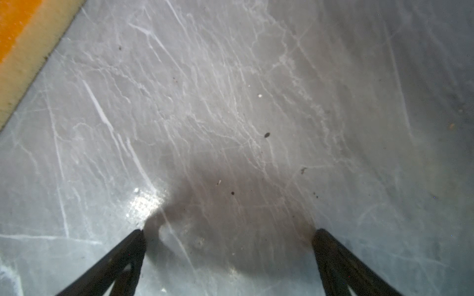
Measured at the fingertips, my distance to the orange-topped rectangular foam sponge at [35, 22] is 144 mm.
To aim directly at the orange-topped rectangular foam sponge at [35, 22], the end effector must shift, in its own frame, up.
